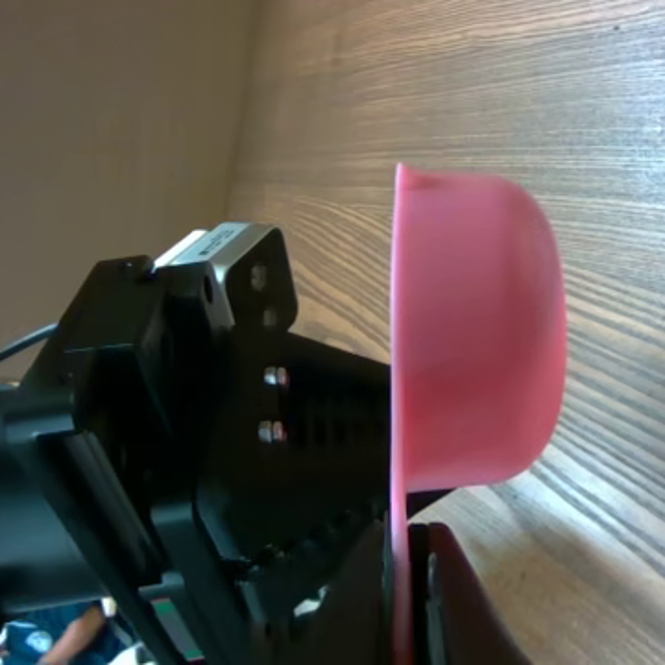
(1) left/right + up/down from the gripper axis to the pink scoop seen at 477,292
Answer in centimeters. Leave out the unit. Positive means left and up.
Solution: -1.3, 3.1
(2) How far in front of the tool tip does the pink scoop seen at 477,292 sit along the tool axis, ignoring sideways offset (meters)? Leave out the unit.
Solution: 0.034
